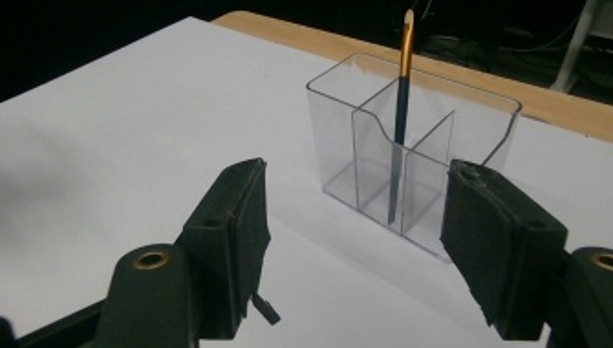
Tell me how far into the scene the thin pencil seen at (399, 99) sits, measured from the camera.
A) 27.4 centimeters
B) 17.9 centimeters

A

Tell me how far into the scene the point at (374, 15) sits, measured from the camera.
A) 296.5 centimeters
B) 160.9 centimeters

B

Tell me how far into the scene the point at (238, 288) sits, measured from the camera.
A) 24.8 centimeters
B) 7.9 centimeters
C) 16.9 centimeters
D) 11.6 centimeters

B

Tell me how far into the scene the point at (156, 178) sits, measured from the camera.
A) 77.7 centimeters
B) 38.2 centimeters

B

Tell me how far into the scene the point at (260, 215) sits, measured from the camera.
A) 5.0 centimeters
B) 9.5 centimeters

B

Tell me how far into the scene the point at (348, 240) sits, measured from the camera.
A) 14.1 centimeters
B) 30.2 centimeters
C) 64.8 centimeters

B

